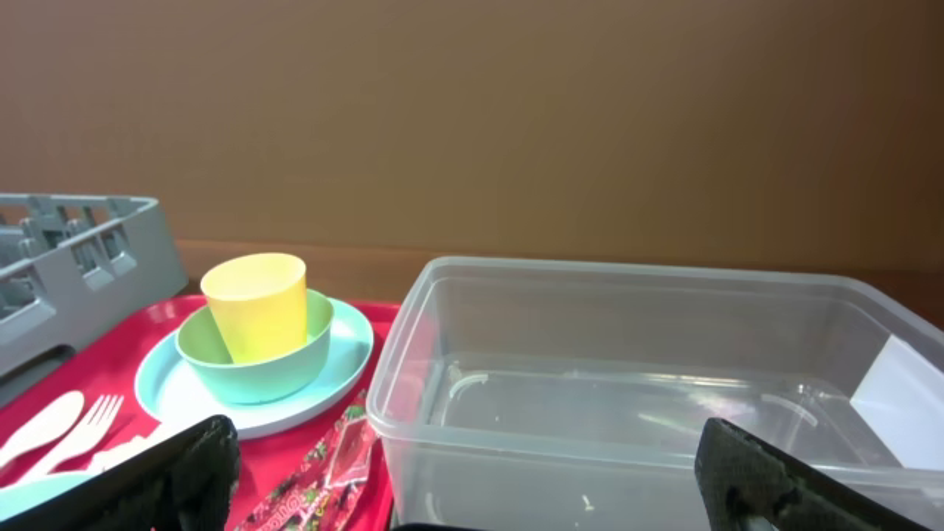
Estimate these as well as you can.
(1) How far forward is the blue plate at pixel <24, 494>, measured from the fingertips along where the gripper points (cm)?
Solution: 12.6 cm
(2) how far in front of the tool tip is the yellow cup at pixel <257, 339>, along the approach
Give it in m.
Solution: 0.222 m
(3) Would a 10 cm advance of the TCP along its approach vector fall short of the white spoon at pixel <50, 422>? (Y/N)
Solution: Y
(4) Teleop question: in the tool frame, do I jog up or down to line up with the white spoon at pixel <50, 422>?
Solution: down
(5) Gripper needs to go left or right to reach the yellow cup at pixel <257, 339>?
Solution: left
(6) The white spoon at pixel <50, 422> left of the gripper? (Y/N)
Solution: Y
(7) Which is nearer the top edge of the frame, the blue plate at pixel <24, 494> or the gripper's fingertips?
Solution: the gripper's fingertips
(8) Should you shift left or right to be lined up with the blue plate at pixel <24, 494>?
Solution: left
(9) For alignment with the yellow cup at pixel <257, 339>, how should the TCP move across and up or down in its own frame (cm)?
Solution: left by 15.6 cm, down by 12.5 cm
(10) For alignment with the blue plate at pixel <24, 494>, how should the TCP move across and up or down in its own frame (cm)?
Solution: left by 26.3 cm, down by 17.0 cm
